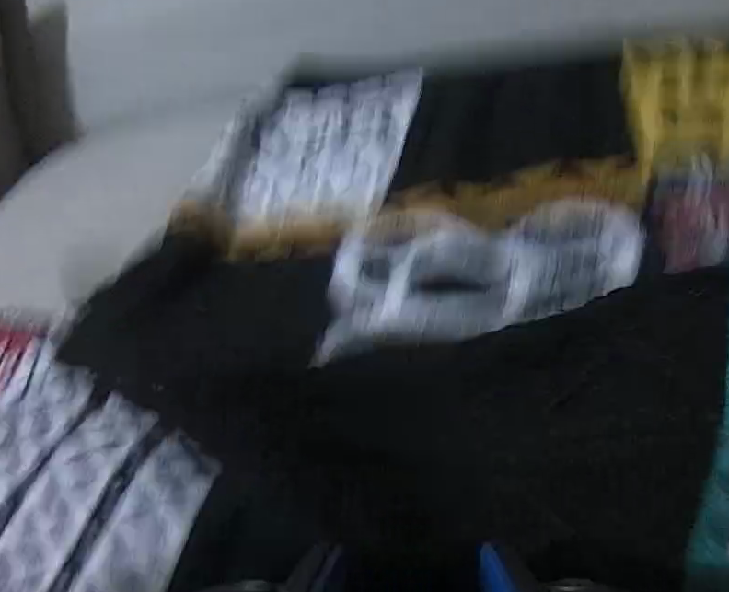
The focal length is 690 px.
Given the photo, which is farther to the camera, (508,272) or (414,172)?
(414,172)

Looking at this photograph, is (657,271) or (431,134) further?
(431,134)

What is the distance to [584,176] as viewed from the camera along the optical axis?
0.349 metres

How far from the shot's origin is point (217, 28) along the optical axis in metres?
0.653

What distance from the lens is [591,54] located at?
45.0 centimetres

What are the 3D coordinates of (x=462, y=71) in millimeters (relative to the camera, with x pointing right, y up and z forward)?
(70, 169, 487)

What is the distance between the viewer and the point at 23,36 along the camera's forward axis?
0.772 m

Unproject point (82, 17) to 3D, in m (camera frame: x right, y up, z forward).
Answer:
(-0.337, 0.342, 0.721)

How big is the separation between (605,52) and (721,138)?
0.144 metres

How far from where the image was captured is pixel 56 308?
1.665ft

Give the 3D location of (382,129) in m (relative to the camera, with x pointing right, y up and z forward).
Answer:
(0.011, 0.115, 0.460)

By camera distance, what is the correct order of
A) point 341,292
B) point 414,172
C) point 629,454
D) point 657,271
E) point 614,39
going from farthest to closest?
point 614,39
point 414,172
point 341,292
point 657,271
point 629,454

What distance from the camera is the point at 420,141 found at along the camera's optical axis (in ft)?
1.418

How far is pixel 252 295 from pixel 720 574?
27.7cm

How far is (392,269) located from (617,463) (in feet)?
0.548

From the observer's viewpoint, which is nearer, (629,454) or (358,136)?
(629,454)

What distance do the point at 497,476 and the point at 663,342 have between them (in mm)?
82

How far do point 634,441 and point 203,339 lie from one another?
22.5cm

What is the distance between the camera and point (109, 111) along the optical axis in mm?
755

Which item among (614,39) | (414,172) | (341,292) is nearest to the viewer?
(341,292)

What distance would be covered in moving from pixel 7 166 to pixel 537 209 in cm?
72.0

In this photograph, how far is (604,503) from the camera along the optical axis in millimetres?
193

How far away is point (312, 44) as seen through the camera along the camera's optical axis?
2.023 ft
